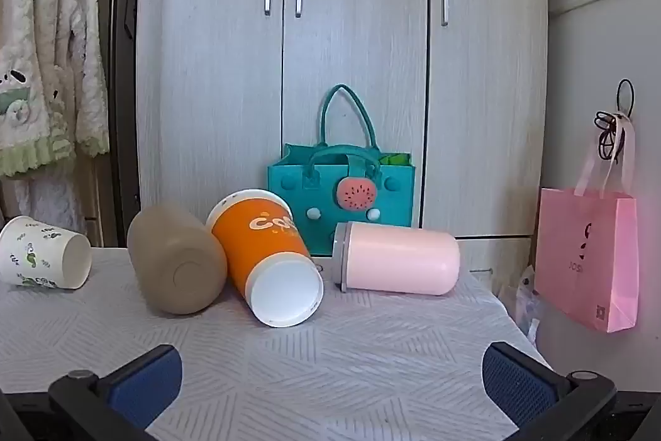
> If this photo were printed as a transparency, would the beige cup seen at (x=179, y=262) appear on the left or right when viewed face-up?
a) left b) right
a) left
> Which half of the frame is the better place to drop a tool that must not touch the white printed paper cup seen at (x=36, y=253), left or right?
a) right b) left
a) right
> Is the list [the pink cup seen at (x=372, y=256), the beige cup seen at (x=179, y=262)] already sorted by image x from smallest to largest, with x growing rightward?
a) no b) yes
a) no
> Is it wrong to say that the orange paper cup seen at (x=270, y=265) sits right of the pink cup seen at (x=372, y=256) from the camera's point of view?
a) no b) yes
b) yes
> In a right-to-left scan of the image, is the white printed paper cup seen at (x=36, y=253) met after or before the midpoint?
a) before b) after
b) after
